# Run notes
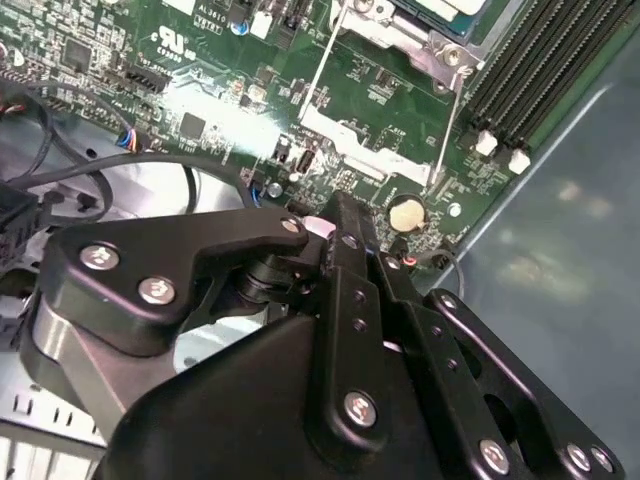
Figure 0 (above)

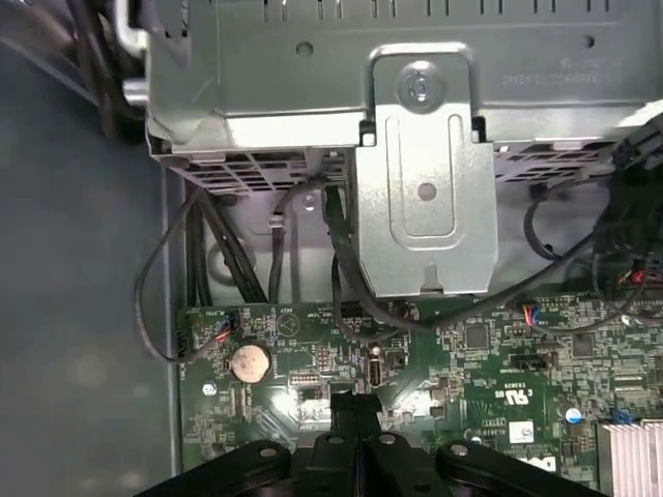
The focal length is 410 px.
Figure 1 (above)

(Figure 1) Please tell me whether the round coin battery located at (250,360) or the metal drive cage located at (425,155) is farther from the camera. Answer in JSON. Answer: {"answer": "round coin battery"}
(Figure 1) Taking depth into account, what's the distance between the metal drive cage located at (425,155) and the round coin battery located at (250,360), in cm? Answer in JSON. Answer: {"answer_cm": 14.1}
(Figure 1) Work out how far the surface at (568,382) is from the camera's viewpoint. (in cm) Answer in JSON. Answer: {"answer_cm": 22.5}
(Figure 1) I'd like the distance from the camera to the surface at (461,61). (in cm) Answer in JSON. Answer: {"answer_cm": 14.4}
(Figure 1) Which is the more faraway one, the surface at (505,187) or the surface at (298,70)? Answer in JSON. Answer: {"answer": "surface at (505,187)"}
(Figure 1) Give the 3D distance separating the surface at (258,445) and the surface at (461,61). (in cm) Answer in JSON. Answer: {"answer_cm": 14.1}
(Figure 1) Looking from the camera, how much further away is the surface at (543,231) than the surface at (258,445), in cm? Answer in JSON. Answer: {"answer_cm": 13.0}
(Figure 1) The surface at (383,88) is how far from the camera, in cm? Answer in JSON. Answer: {"answer_cm": 14.3}
